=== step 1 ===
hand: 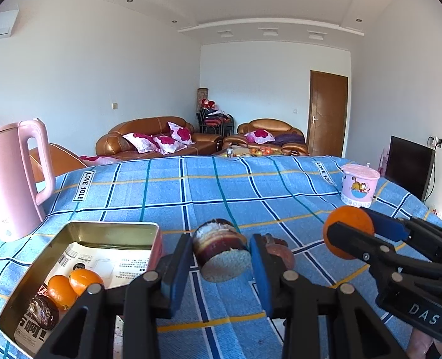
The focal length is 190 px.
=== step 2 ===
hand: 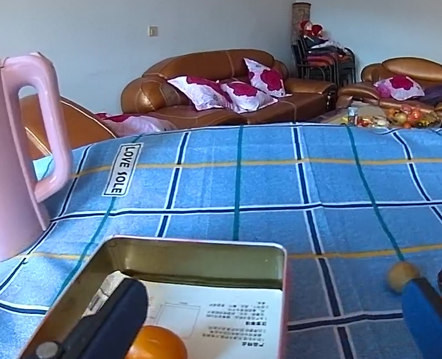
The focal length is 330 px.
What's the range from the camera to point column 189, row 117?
2.11 meters

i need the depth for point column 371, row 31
3.56 meters

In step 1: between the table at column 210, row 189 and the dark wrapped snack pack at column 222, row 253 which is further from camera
the table

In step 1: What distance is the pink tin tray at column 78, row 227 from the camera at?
0.21 meters

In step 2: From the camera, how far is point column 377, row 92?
3.01 meters

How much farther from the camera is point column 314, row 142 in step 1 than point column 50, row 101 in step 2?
3.52 meters

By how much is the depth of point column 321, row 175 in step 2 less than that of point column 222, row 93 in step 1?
3.82 meters

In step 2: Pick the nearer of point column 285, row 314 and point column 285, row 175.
point column 285, row 314

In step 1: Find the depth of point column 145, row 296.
0.06 meters

